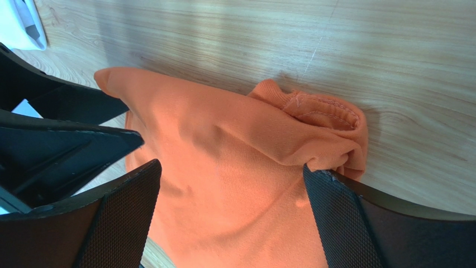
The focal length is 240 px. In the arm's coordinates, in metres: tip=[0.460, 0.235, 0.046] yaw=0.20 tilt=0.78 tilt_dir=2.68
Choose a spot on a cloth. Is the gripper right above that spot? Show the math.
Cloth: pixel (223, 162)
Going straight down, the gripper lands at: (239, 156)
Gap right in the picture ≈ -0.012 m
Gap up in the picture ≈ -0.008 m
Picture right, in the arm's axes = (cos(yaw), sin(yaw)) = (cos(0.20), sin(0.20)) = (0.980, 0.199)
Picture up, in the arm's axes = (-sin(yaw), cos(yaw)) = (-0.199, 0.980)
Move = gap right × picture right + gap up × picture up = -0.012 × (0.980, 0.199) + (-0.008) × (-0.199, 0.980) = (-0.010, -0.010) m
New position = tip + move = (0.460, 0.235) + (-0.010, -0.010) = (0.450, 0.225) m
Distance to move = √((-0.010)² + (-0.010)²) = 0.014 m
Lined up (within 0.02 m)? 0.014 < 0.02, so yes
